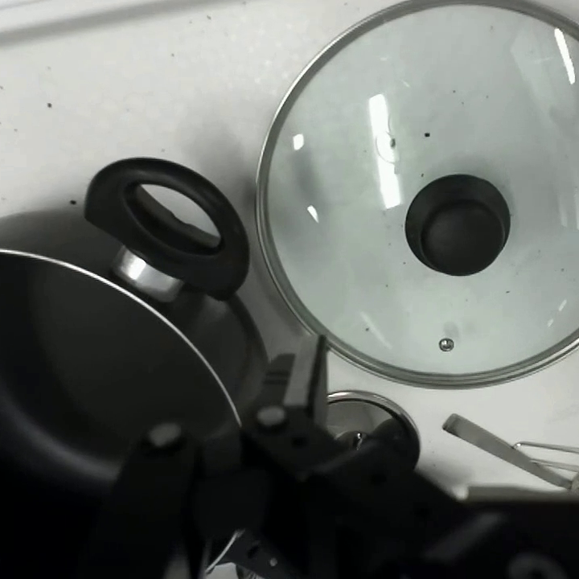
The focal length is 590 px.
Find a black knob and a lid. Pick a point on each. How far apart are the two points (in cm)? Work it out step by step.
Black knob: pixel (457, 215), depth ≈ 33.6 cm
Lid: pixel (465, 163), depth ≈ 36.2 cm
Difference in the image plane ≈ 3.6 cm
Depth difference = 36.2 - 33.6 = 2.6 cm
Total distance = √(difference in the image plane² + depth difference²) = √(3.6² + 2.6²) = 4.4 cm
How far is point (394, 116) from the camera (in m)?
0.353
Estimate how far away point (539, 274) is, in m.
0.387
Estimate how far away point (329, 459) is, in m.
0.099
